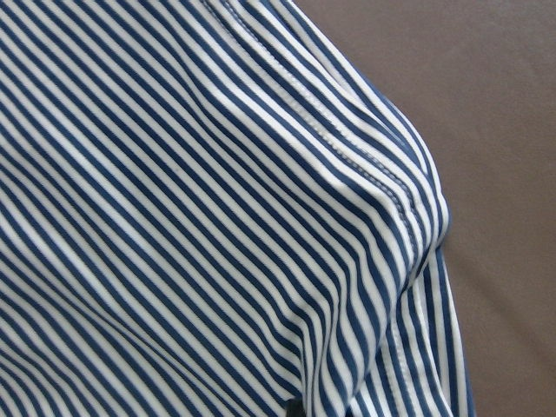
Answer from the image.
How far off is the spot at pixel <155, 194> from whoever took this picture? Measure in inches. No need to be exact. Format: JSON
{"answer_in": 7}
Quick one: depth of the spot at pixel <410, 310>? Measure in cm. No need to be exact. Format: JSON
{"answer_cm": 16}
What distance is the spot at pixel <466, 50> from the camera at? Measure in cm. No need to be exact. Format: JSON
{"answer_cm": 17}
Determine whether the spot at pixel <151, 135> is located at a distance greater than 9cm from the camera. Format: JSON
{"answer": true}
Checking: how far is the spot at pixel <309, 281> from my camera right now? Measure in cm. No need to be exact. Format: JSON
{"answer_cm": 16}
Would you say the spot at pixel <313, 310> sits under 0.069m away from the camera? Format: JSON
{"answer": false}
